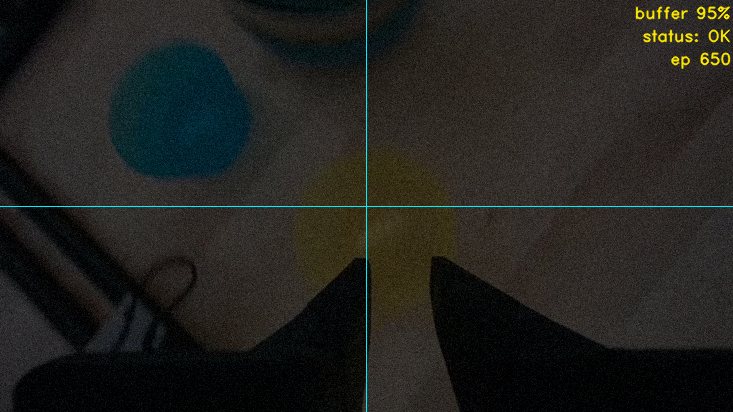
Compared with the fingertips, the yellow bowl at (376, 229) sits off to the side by 0.5cm to the left.
